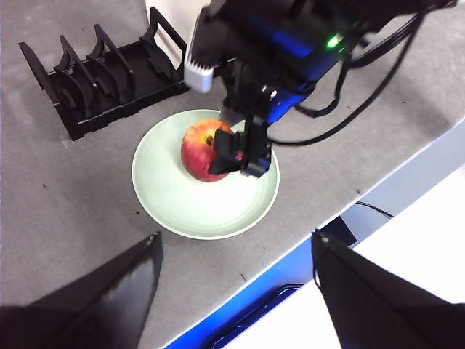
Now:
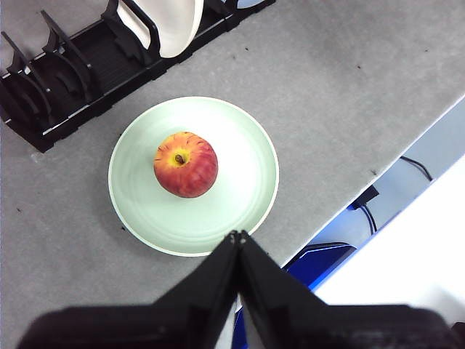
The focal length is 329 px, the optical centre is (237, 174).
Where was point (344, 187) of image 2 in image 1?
[332, 200]
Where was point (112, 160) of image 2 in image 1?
[137, 151]
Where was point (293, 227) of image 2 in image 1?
[287, 229]
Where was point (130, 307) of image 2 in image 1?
on the gripper
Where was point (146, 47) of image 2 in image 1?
[175, 67]
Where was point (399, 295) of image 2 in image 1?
hidden
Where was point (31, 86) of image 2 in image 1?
[72, 84]
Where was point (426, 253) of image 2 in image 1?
[401, 264]
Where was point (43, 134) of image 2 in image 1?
[78, 123]
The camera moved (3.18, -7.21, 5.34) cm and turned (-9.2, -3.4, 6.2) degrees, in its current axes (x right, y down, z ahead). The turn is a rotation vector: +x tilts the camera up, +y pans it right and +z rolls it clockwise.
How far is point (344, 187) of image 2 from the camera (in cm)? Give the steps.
Match in image 1: (332, 200)
Lens distortion: small
Corrected for the turn = (332, 200) rotated by (9.2, 3.4, -6.2) degrees = (353, 135)
Parallax in y = 135 − 187 = -52 px
Pixels from centre = 135 − 174 = -39 px
Depth = (focal length × move down − pixels from centre × move ahead) / parallax = (329 × (-7.21) − (-39) × 5.34) / (-52) = (-2372.09 − (-208.26)) / (-52) = -2163.83 / (-52) = 41.6 cm
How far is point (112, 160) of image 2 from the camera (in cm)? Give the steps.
Match in image 1: (137, 151)
Lens distortion: small
Corrected for the turn = (137, 151) rotated by (9.2, 3.4, -6.2) degrees = (151, 108)
Parallax in y = 108 − 160 = -52 px
Pixels from centre = 108 − 174 = -66 px
Depth = (focal length × move down − pixels from centre × move ahead) / parallax = (329 × (-7.21) − (-66) × 5.34) / (-52) = (-2372.09 − (-352.44)) / (-52) = -2019.65 / (-52) = 38.8 cm
